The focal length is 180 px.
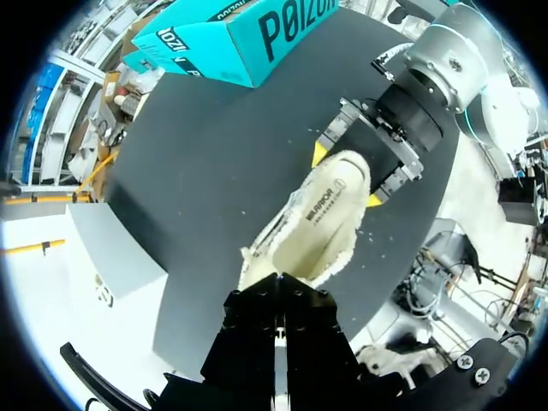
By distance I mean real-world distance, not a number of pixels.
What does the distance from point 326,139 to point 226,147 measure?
157 mm

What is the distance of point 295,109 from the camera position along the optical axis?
258mm

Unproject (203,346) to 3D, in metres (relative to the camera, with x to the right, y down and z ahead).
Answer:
(-0.169, 0.303, 0.295)

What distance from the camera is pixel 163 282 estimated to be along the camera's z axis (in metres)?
0.291

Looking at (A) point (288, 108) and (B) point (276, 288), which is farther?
(A) point (288, 108)

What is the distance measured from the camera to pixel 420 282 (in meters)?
0.739

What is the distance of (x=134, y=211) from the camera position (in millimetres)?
297

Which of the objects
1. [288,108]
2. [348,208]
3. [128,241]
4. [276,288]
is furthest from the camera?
[128,241]

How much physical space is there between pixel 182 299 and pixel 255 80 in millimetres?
422

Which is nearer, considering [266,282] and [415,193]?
[266,282]

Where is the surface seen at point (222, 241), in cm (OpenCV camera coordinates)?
(-9.1, 5.0, 27.8)

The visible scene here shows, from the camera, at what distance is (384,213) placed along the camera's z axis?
0.251m

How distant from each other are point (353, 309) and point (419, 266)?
2.748ft

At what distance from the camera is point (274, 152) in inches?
10.41

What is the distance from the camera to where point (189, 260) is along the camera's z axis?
28.6 centimetres

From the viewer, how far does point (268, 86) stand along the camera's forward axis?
26.0cm

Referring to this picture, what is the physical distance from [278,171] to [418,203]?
0.804 ft

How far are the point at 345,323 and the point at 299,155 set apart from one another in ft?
0.981

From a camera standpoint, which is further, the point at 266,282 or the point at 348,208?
the point at 348,208

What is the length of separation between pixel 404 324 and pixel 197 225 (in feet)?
3.564

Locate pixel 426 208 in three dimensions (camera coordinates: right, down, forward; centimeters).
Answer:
(26.3, -0.4, 24.3)

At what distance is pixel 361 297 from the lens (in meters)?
0.261

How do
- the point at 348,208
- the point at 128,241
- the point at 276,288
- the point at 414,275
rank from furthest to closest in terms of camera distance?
the point at 414,275, the point at 128,241, the point at 348,208, the point at 276,288
